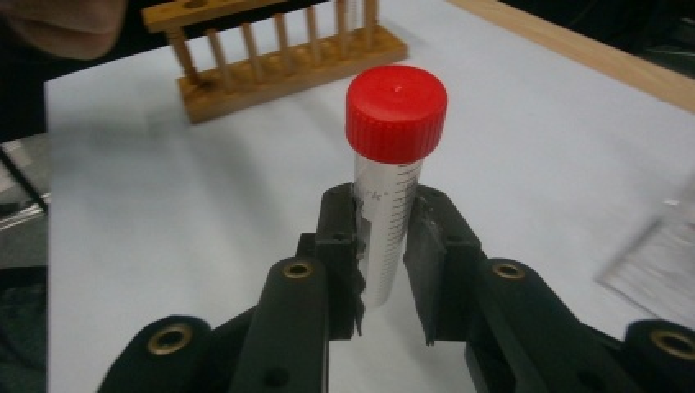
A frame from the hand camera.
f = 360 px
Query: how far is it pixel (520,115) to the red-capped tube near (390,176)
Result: roughly 29.3 cm
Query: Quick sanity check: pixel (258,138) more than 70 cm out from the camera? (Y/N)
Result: N
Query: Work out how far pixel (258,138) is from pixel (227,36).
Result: roughly 22.4 cm
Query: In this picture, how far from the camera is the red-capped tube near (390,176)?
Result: roughly 7.5 cm
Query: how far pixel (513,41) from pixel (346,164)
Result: roughly 27.1 cm
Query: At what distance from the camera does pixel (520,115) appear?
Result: roughly 31.9 cm
